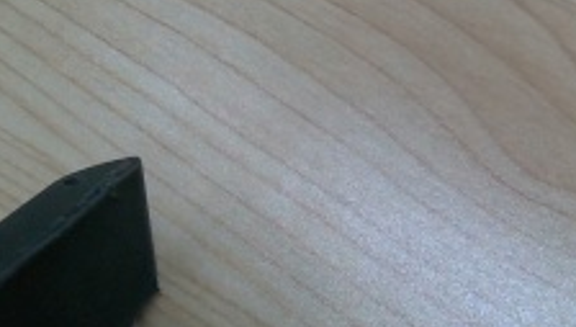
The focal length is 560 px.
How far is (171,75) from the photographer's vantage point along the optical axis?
0.390 feet

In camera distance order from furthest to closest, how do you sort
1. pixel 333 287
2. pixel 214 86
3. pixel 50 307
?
pixel 214 86 → pixel 333 287 → pixel 50 307

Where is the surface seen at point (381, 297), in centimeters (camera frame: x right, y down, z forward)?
(1.6, 2.3, 9.4)

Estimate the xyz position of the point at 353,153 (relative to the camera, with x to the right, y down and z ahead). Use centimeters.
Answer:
(1.3, -0.2, 10.6)

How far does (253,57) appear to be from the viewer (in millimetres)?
118

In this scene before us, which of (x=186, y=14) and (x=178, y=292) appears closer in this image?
(x=178, y=292)

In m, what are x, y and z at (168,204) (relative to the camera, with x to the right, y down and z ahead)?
(-0.021, 0.007, 0.107)

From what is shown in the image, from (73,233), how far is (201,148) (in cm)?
4.3

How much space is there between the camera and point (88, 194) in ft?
0.249

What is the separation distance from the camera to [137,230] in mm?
83

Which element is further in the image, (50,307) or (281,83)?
(281,83)

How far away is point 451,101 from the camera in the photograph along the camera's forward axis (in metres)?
0.107

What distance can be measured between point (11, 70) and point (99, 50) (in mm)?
18

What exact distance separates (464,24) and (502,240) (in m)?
0.048

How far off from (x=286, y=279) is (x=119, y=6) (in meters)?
0.073

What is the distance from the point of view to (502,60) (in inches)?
4.31

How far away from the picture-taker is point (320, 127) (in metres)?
0.109

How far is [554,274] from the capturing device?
0.298ft

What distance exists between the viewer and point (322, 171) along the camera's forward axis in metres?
0.105

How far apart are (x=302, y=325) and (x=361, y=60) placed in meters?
0.054

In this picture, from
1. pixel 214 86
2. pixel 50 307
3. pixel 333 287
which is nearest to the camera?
pixel 50 307

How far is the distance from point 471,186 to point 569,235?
19 millimetres
